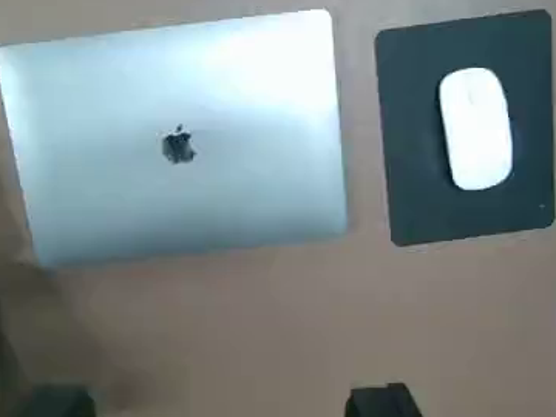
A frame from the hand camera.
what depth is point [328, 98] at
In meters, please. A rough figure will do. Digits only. 0.55
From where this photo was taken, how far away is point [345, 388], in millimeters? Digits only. 630
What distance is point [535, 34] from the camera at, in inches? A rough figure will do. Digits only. 22
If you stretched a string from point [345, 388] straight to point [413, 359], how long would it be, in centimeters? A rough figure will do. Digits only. 8
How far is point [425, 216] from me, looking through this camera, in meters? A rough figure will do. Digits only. 0.59
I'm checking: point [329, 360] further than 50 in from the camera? no
